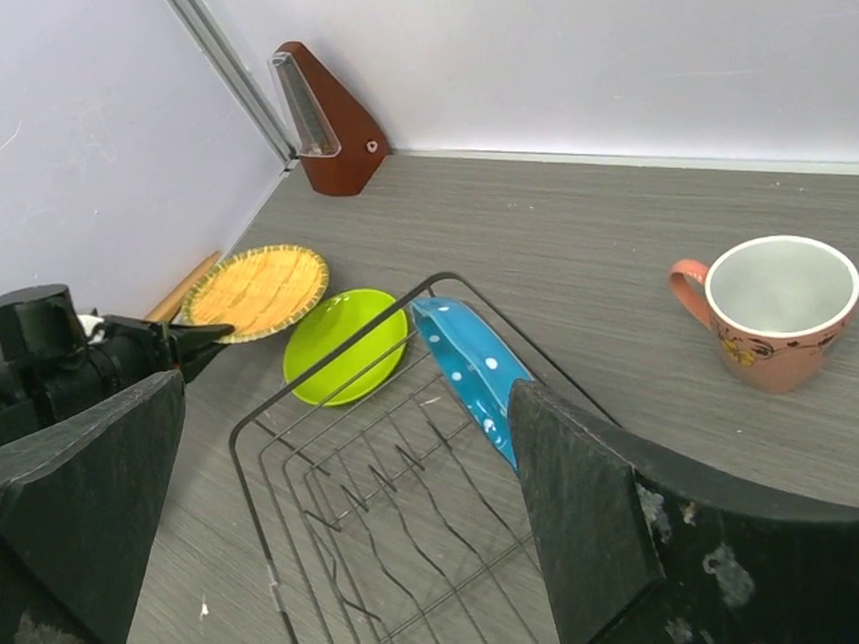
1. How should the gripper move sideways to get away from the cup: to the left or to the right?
Left.
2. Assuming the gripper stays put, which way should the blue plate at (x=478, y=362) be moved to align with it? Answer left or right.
Left.
